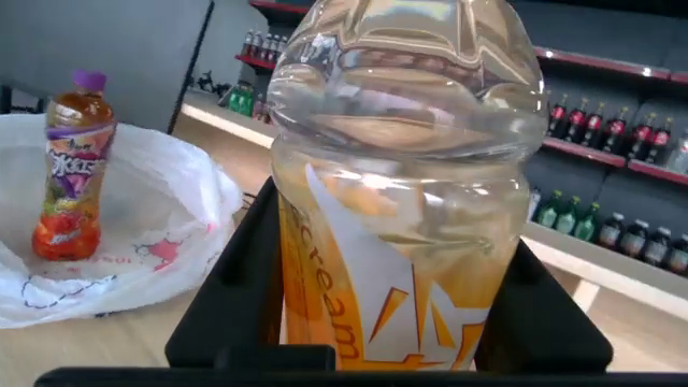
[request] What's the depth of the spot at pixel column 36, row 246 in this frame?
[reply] around 0.401 meters
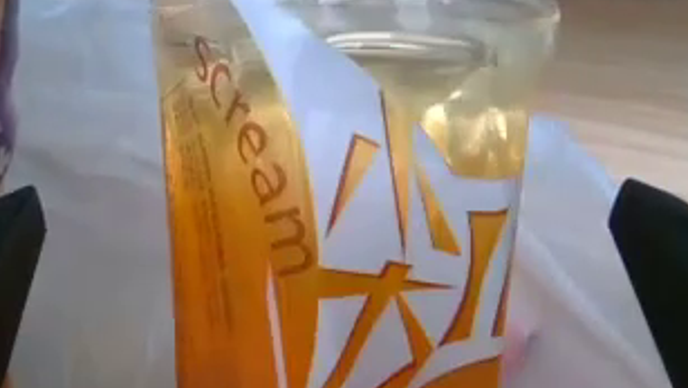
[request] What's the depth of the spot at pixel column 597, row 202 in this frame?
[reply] around 0.209 meters
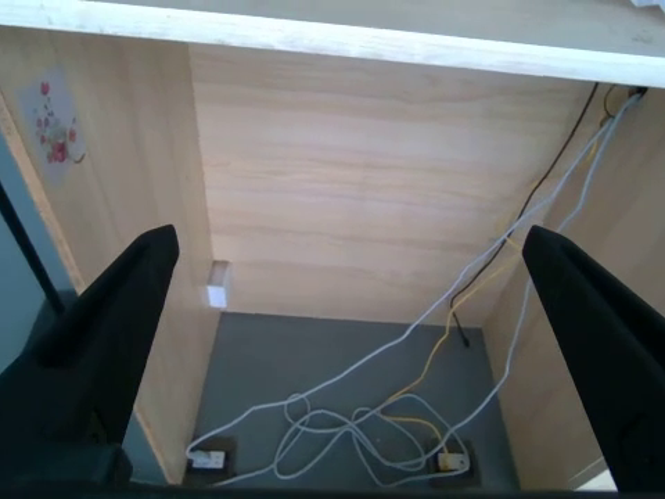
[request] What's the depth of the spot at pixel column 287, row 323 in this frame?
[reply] around 1.236 meters
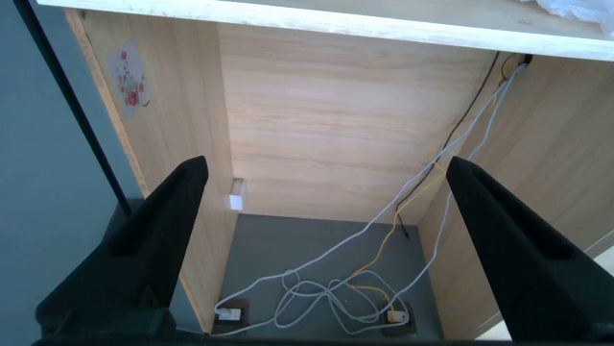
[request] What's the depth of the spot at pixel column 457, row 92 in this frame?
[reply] around 0.874 meters
